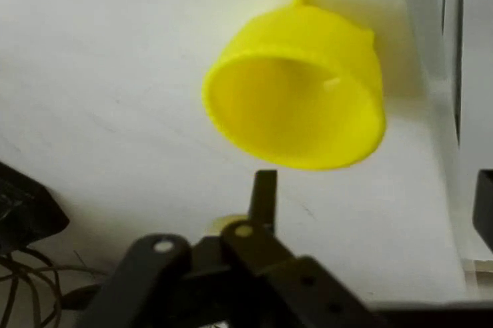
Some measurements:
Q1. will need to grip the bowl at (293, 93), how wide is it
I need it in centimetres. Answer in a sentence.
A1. A grasp on the bowl at (293, 93) requires a jaw opening of about 5.5 cm.

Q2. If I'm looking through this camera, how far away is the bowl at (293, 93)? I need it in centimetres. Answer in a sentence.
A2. The depth of the bowl at (293, 93) is 17.9 cm.

